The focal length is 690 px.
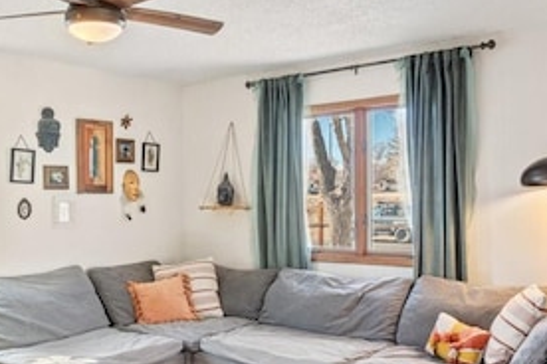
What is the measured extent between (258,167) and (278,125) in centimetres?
36

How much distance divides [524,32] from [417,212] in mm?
1261

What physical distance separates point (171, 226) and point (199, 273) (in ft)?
2.66

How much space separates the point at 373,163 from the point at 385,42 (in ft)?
2.93

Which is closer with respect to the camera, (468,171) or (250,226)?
(468,171)

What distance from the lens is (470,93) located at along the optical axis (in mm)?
4794

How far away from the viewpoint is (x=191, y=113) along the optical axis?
618 cm

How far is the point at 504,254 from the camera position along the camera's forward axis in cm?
470

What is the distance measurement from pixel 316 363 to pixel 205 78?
111 inches

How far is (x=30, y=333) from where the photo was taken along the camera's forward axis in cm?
424

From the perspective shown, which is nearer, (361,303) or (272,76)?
(361,303)

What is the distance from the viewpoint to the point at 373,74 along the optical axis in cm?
523

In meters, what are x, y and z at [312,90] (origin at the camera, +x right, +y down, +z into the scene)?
(0.27, -0.69, 5.50)

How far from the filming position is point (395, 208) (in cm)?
518

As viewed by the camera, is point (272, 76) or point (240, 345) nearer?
point (240, 345)

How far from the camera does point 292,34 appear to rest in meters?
4.51

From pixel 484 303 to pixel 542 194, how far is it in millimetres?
795

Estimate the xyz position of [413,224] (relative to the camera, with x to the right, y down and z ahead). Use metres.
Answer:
(0.91, 0.30, 4.93)

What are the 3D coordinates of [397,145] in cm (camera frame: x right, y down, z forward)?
(84, -24, 518)

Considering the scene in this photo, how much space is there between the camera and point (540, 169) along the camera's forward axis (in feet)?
13.3

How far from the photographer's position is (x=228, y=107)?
5927 mm
